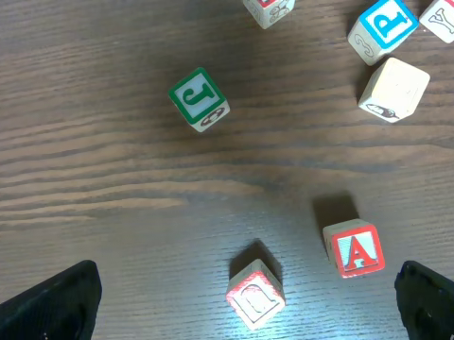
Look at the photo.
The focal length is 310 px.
What lateral offset separates the cube at column 355, row 250 from the gripper's fingertips? Tell me briefly. From here, 2.8 inches to the right.
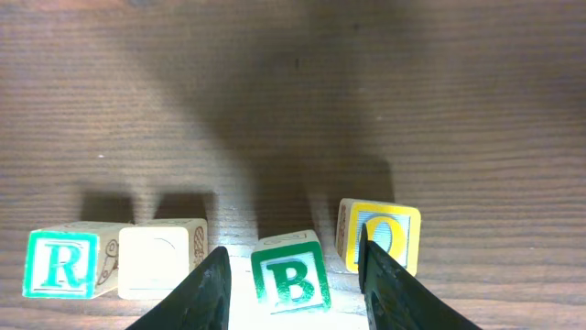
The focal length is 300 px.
What lateral offset separates the blank cream-faced cube at column 160, row 260 from the gripper's fingertips? Tell me briefly. From here, 2.2 inches to the left.
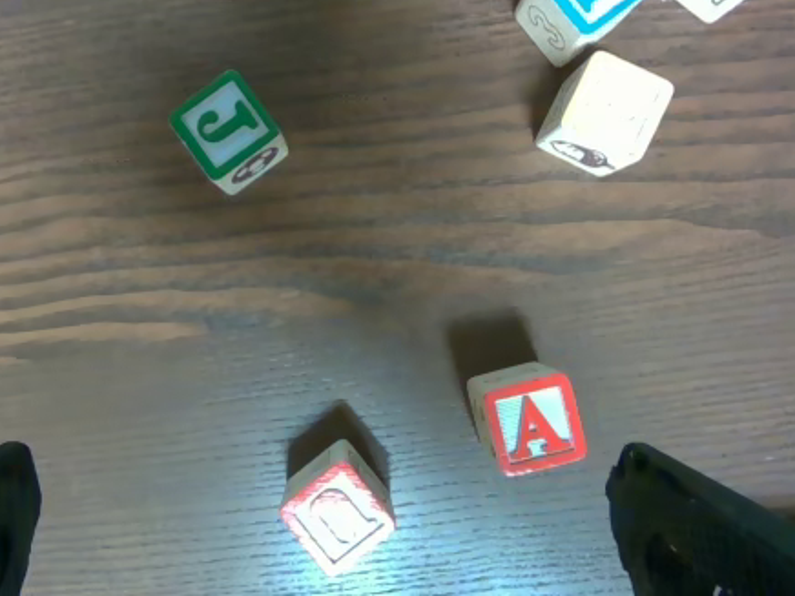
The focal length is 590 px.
What lateral offset separates the green block at column 227, row 128 from the gripper's fingertips? Tell me briefly. From here, 1.2 inches to the left.
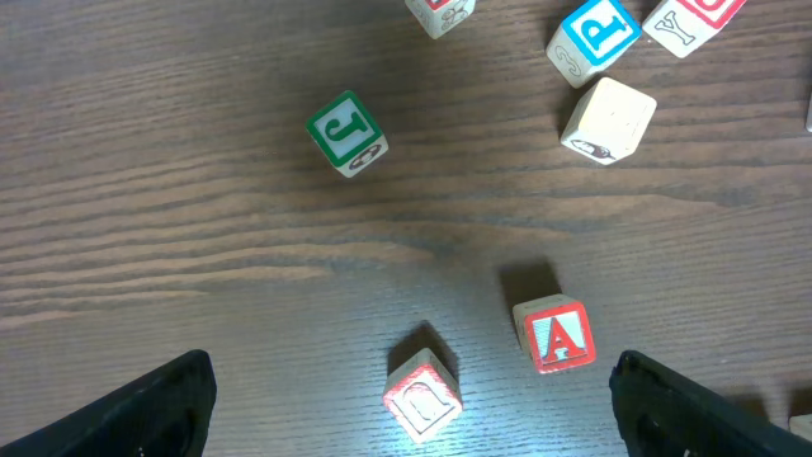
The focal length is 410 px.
What lateral offset separates the cube at column 555, row 339 from the gripper's fingertips? Tell me briefly. From here, 2.8 inches to the right.
